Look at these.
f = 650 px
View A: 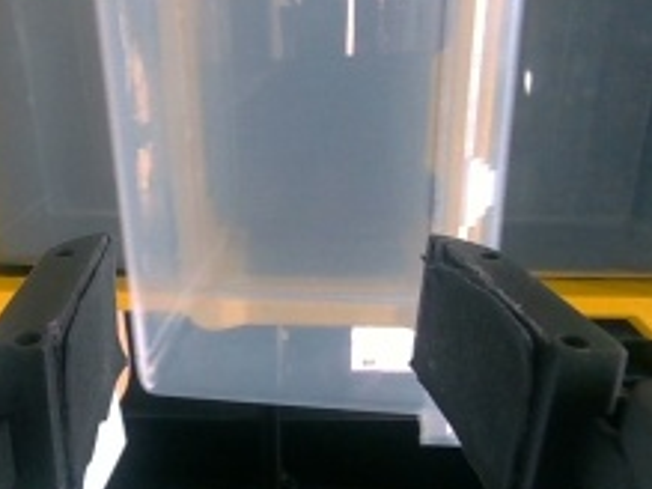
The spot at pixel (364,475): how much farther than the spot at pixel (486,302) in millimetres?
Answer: 1238
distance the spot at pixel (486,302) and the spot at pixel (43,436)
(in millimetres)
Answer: 59
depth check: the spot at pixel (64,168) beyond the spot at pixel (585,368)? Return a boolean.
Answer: True
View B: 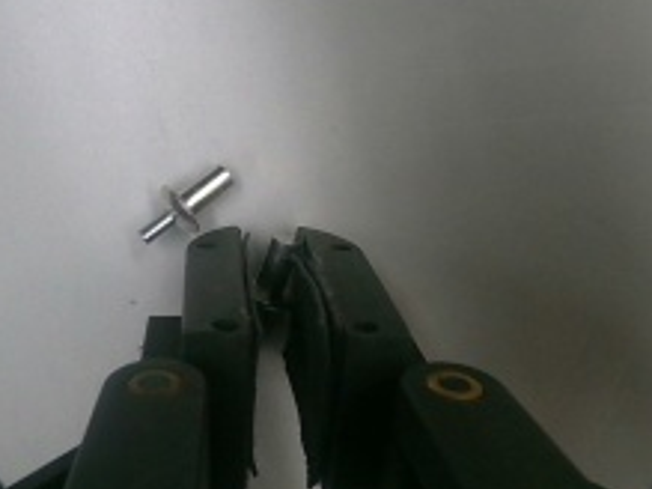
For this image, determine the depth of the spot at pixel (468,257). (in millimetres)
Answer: 116
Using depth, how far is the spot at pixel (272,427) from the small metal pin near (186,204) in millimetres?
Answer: 41
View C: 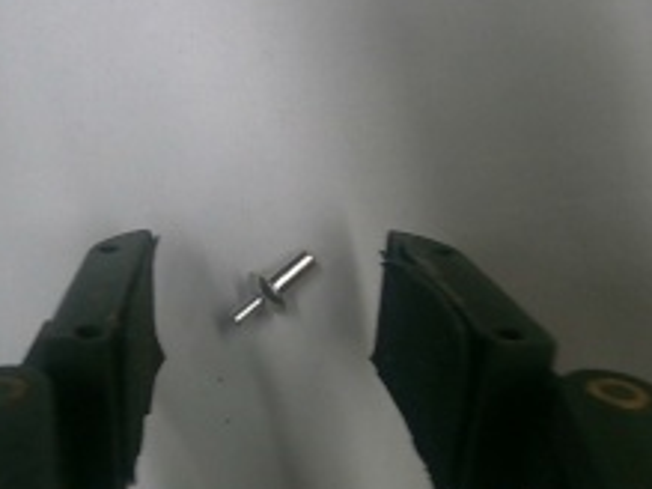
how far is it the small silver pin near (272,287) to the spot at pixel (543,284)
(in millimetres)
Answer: 49
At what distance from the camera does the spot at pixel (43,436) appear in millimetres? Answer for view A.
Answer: 70
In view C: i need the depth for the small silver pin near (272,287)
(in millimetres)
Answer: 115
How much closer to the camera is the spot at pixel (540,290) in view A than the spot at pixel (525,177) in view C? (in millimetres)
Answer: 33
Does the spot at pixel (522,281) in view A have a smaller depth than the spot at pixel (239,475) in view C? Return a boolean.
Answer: True
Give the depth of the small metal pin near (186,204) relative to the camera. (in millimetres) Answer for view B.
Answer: 106
